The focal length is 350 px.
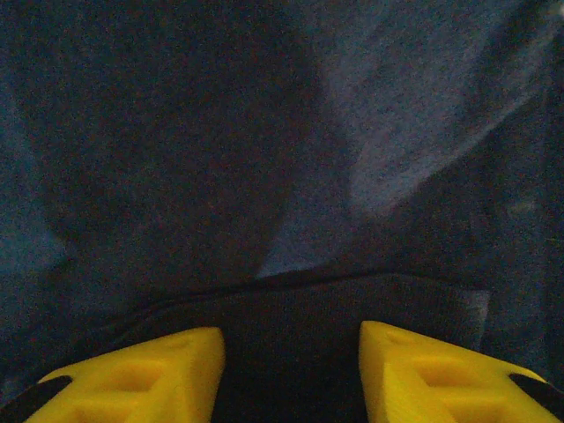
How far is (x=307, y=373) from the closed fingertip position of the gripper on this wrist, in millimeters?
12

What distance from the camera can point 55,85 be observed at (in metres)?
0.080

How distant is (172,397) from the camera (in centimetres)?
6.1

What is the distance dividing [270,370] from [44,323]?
0.203 ft

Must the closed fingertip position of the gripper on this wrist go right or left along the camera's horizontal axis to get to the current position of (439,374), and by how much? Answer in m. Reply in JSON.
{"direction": "right", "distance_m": 0.032}

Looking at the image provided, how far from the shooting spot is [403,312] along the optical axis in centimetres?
9.0

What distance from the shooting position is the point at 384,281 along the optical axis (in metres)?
0.088

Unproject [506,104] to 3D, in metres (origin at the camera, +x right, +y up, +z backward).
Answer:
(0.052, 0.024, -0.080)

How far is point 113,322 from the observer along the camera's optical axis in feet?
0.288

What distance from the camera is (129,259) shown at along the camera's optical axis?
8.5cm

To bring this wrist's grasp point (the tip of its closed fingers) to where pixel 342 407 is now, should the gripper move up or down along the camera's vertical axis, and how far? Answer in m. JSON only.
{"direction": "down", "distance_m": 0.021}

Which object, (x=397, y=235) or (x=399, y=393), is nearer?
(x=399, y=393)

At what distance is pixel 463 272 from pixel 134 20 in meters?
0.101

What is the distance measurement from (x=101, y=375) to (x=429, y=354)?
6.5 cm

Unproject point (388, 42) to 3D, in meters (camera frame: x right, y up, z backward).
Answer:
(0.024, 0.039, -0.080)

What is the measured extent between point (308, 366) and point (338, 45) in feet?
0.271

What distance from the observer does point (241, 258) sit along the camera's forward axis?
0.086 metres

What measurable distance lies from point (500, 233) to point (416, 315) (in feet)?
0.098

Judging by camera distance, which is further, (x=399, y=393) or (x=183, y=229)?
(x=183, y=229)

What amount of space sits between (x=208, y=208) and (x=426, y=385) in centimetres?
6.1

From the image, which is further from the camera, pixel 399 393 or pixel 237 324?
pixel 237 324

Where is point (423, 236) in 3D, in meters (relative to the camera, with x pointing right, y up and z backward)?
(0.035, -0.007, -0.087)

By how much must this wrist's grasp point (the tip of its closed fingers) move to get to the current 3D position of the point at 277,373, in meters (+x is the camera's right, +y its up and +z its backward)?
(-0.003, -0.010, -0.002)

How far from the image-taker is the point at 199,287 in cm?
8.7

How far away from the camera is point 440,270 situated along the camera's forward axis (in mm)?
89
